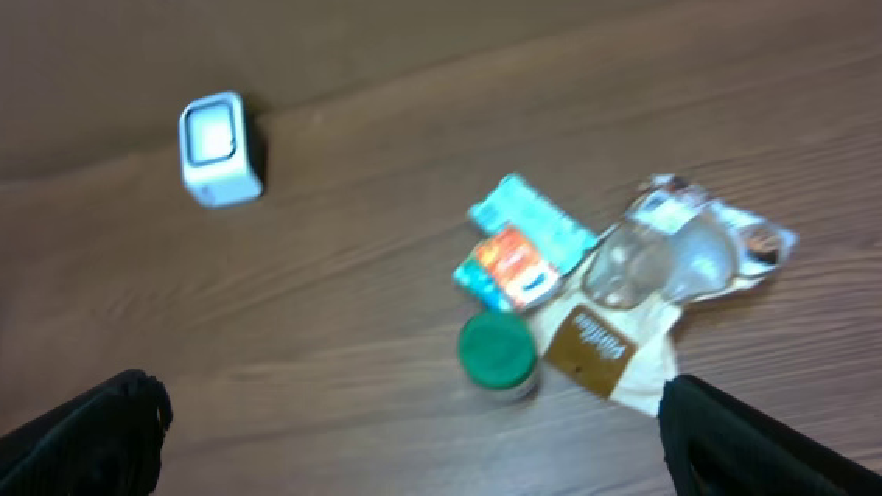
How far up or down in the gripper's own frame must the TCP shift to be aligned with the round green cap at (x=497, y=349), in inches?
8.2 inches down
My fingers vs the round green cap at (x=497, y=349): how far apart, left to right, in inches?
2.4 inches to the right
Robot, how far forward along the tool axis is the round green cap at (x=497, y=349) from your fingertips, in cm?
26.7 centimeters
